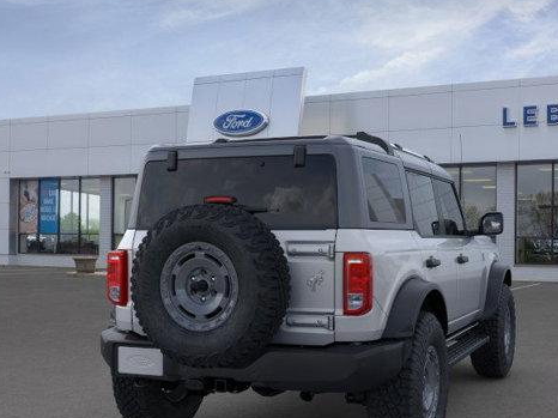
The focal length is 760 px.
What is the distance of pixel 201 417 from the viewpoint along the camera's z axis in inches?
228

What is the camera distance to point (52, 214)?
32180 mm

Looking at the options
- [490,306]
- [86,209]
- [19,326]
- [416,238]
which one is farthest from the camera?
[86,209]

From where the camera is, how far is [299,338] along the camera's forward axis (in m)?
4.26

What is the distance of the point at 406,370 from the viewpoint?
4362 millimetres

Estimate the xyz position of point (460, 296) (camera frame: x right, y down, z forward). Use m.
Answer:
(1.44, 0.70, 5.95)

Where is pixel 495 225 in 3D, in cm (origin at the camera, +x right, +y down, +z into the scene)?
(192, 15, 664)

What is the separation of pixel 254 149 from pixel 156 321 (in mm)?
1242

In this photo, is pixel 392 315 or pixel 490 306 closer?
pixel 392 315

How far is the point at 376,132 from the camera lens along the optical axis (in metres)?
25.8

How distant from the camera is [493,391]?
6705 millimetres

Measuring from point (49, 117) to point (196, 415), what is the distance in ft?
92.1

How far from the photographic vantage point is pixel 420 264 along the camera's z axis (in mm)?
4954

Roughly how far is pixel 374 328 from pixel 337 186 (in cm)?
86

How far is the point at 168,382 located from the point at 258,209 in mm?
1277

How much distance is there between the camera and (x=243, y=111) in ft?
88.2

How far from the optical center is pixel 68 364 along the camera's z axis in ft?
26.5

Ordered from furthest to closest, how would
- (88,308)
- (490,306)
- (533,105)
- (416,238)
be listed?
(533,105)
(88,308)
(490,306)
(416,238)

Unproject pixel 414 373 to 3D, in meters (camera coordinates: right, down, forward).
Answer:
(0.80, 0.96, 4.38)

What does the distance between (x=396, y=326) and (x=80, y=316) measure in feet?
30.6

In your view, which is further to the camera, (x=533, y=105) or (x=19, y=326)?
(x=533, y=105)

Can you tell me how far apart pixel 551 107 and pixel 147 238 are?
2140 cm
